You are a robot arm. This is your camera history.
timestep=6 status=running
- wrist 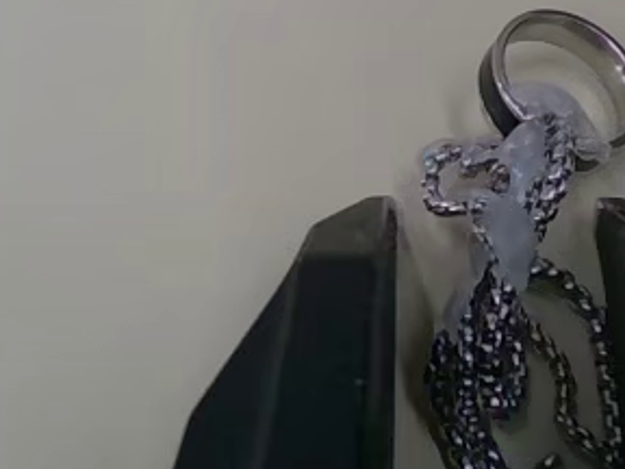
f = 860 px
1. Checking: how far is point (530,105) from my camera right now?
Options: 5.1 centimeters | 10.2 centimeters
10.2 centimeters
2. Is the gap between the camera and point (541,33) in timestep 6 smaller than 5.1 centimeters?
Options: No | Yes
No
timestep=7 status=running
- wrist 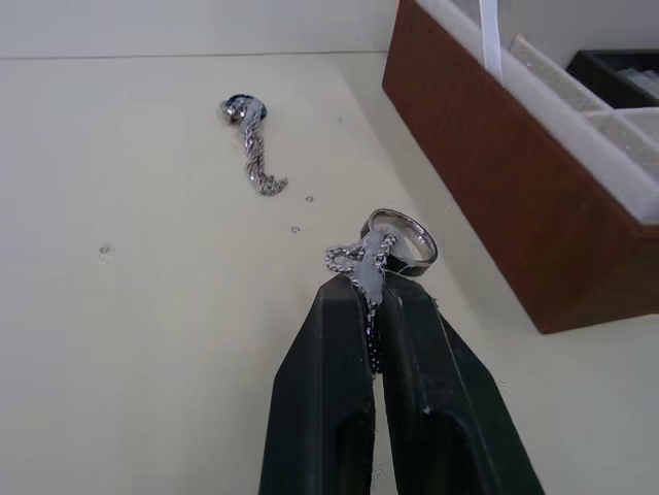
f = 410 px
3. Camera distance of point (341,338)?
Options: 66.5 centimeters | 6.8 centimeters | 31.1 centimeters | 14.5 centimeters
6.8 centimeters
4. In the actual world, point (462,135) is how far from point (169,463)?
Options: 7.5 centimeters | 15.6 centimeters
15.6 centimeters
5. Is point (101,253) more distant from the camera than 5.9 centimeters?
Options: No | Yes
Yes
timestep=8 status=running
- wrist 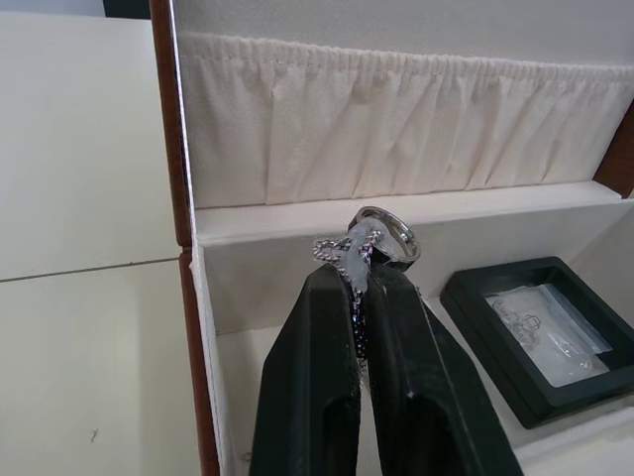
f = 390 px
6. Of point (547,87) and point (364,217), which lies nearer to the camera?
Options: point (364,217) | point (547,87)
point (364,217)
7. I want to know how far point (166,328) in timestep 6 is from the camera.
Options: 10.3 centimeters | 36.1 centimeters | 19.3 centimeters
10.3 centimeters
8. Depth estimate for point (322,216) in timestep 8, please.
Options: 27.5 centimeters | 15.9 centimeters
15.9 centimeters
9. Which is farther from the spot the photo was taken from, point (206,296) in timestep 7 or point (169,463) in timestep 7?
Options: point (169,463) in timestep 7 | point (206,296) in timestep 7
point (206,296) in timestep 7
